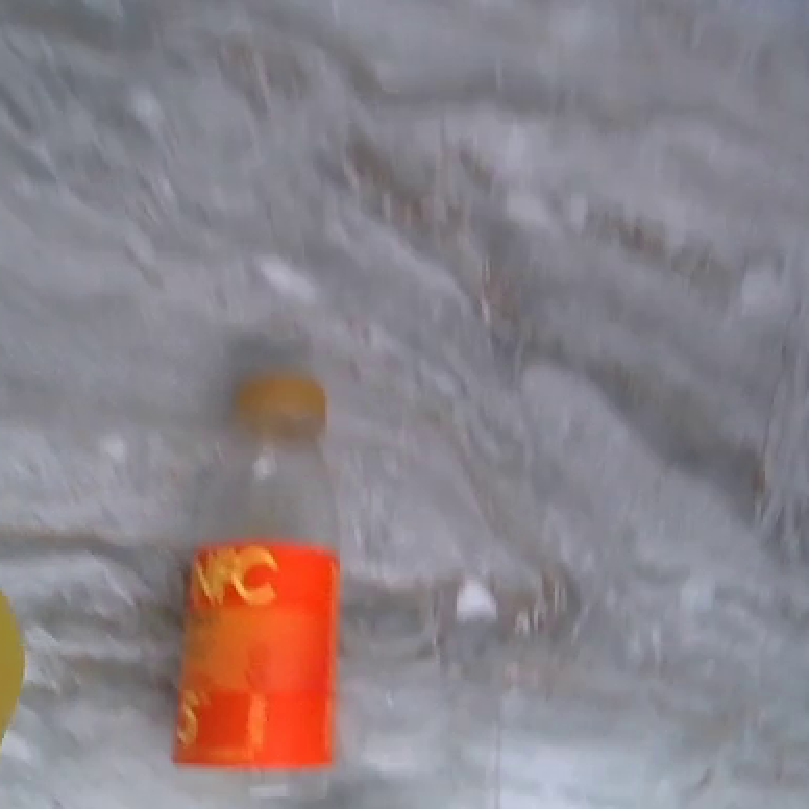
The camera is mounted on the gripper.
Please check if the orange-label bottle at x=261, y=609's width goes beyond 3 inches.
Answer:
nope
